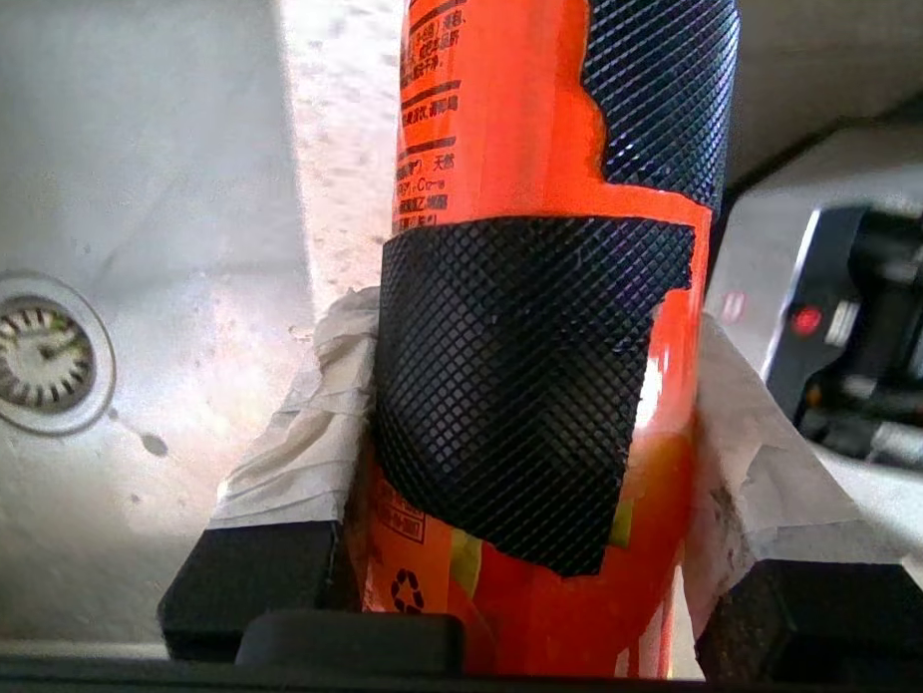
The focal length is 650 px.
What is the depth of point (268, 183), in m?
0.41
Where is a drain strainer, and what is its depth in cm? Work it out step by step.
Position in the image: (37, 355)
Opposite edges: (36, 275), (36, 432)
Size in the image = 432 - 275 = 157 px
True size ≈ 11.1 cm
Distance = focal length × true size / size in the image = 650 × 11.1 / 157 = 46.0 cm
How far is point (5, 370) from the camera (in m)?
0.44
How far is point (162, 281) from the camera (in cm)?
43.0
